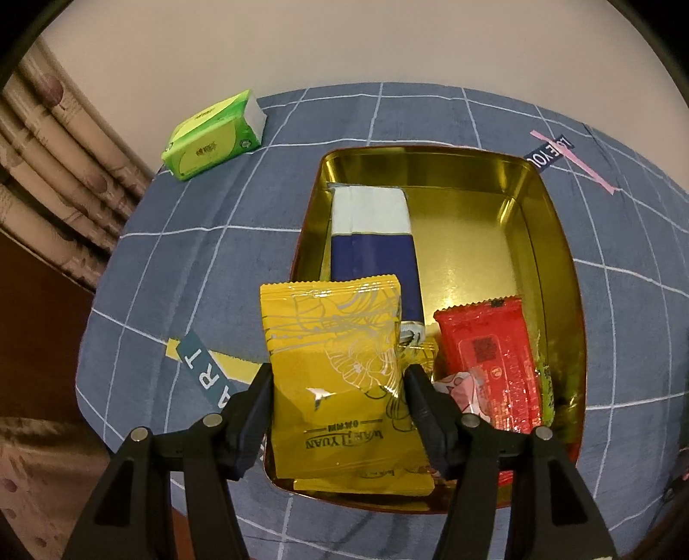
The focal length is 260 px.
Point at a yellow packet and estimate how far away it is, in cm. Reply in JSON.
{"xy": [340, 413], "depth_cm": 10.0}
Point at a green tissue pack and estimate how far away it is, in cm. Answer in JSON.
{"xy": [228, 129], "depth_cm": 25.5}
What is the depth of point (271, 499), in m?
0.148
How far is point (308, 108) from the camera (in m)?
0.312
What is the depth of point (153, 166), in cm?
59.9
